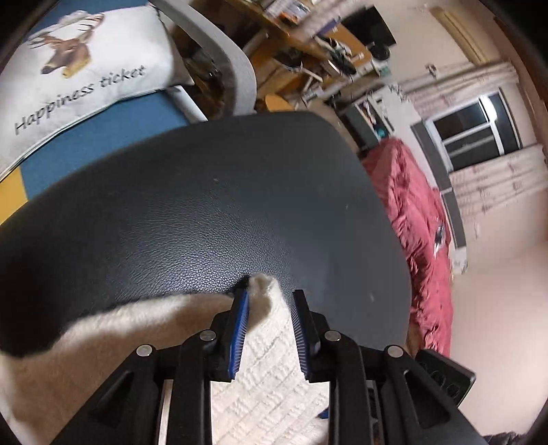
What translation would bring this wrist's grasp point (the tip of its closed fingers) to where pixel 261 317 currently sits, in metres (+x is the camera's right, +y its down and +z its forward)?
(-0.006, 0.019, 0.008)

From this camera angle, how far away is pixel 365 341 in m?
0.25

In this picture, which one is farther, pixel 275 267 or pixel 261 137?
pixel 261 137

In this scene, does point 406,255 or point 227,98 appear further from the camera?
point 406,255

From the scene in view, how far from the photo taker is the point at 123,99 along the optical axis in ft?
0.89

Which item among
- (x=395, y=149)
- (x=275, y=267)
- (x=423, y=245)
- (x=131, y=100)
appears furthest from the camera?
(x=395, y=149)

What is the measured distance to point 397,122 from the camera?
5.942 ft

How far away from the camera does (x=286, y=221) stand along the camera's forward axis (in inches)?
8.57

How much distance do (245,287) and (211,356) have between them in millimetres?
96

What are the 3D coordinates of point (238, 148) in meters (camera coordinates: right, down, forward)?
(-0.033, -0.094, 0.203)

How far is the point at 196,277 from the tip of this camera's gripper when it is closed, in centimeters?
5.3

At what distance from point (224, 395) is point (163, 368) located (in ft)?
0.25

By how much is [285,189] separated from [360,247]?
0.16 m

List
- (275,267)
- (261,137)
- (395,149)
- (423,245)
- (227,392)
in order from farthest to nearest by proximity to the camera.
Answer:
(395,149)
(423,245)
(261,137)
(275,267)
(227,392)

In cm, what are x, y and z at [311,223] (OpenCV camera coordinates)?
(4.8, -1.8, 24.3)

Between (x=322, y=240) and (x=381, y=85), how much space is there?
2645 mm

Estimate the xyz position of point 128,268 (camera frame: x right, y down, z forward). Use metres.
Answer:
(-0.091, 0.019, 0.112)

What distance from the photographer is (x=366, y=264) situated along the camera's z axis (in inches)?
12.11

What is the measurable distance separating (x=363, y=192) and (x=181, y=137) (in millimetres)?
344

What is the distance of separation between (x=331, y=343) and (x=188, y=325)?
3.41 inches

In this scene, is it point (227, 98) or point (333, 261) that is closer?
point (333, 261)

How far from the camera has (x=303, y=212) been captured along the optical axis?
0.786ft

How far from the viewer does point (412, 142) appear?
6.088 feet

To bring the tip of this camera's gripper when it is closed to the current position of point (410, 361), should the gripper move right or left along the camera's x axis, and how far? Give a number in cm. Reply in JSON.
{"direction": "right", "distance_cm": 5.3}

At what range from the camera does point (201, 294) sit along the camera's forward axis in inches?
5.18

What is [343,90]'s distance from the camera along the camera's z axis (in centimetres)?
191.2

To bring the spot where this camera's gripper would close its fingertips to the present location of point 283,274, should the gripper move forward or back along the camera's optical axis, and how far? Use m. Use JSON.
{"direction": "forward", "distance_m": 0.062}
